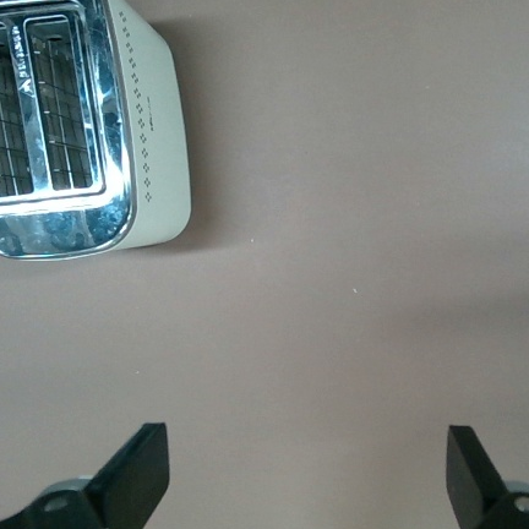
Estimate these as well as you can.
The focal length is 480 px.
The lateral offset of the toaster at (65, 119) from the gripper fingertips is 23.6 centimetres to the left.
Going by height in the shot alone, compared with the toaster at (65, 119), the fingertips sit lower.
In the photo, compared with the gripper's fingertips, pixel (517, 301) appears higher.
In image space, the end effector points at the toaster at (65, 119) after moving up.
